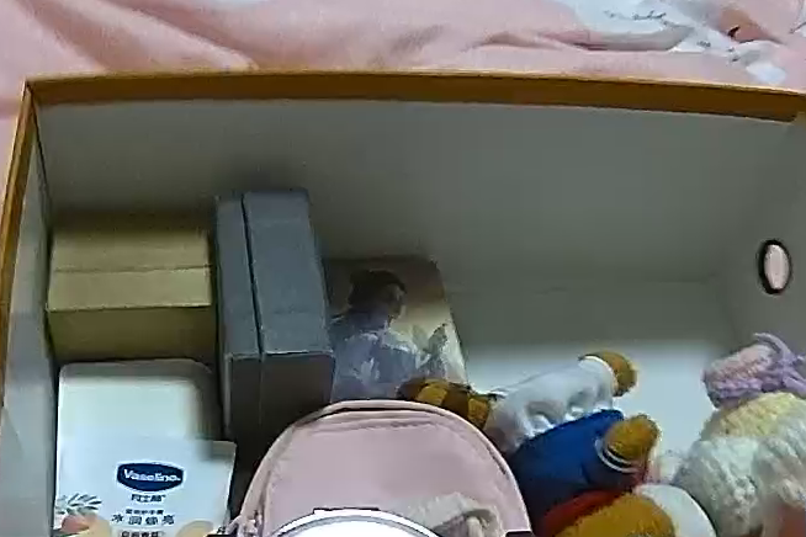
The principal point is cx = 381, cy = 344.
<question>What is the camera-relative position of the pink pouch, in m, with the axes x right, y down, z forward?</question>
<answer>(0.002, 0.036, 0.281)</answer>
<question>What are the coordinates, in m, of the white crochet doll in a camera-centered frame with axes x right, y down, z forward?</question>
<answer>(0.128, 0.036, 0.270)</answer>
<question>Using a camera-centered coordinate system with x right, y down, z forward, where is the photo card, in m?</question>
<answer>(0.005, -0.008, 0.352)</answer>
